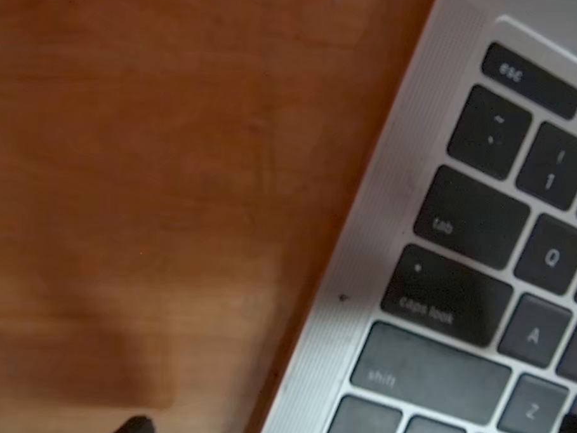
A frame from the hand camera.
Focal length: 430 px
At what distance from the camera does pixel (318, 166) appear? Around 0.098 metres.
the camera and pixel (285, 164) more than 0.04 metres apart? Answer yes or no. Yes.
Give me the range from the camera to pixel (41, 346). 0.104 metres or so.
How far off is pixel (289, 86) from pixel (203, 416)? 0.076 metres
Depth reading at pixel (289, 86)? Close to 0.094 metres.
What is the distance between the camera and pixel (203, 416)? The camera is 0.109 metres from pixel (203, 416).
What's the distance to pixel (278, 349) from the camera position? 0.107 metres from the camera.
